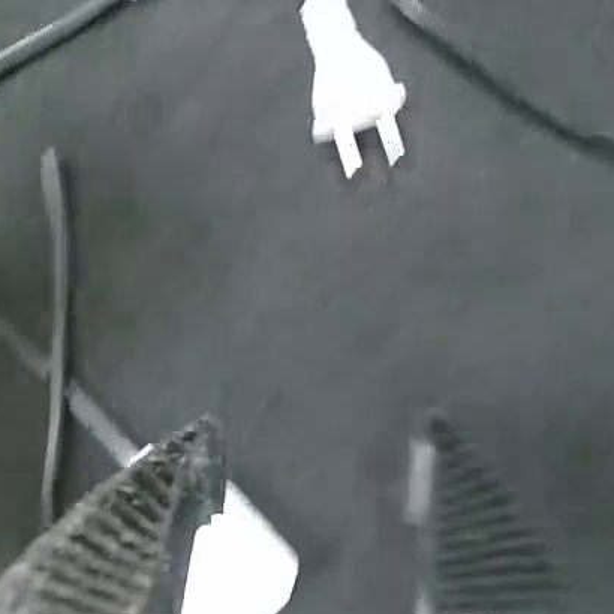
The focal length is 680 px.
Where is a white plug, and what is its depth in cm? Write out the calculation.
Position in the image: (358, 96)
Edge pixels: (313, 90), (395, 82)
Size in the image = sqrt((395 - 313)^2 + (90 - 82)^2) = 82 px
Real size: about 2.4 cm
Depth = focal length * real size / size in the image = 680 * 2.4 / 82 = 19.9 cm
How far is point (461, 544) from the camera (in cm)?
9.4
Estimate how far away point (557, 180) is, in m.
0.203
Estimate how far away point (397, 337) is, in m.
0.203
